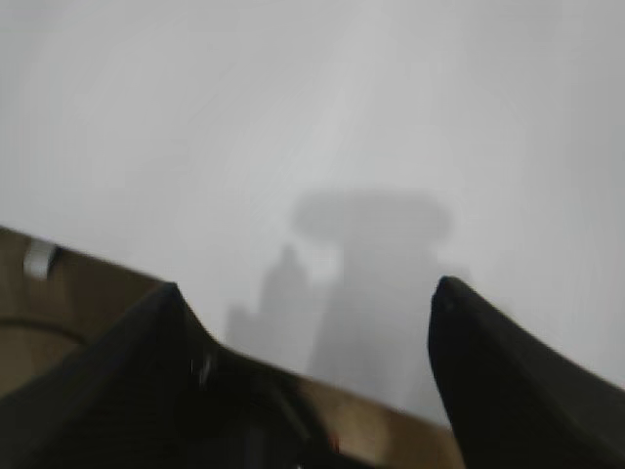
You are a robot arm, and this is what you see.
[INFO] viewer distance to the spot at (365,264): 10 inches
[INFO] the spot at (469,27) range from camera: 11 inches
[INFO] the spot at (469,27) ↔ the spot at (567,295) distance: 6 inches
